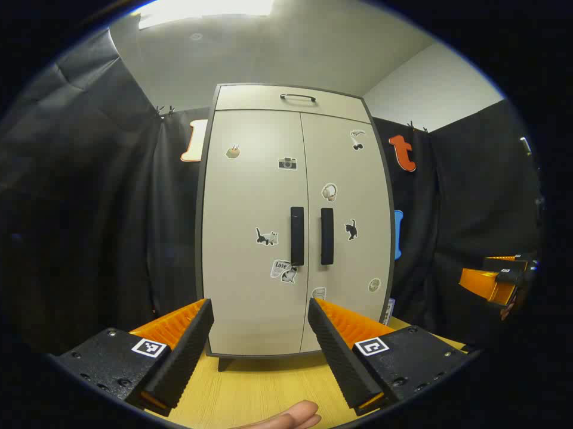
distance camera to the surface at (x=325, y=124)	492 mm
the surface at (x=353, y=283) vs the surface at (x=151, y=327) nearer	the surface at (x=151, y=327)
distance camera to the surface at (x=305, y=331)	406 mm
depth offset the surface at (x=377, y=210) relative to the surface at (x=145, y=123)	-165 mm
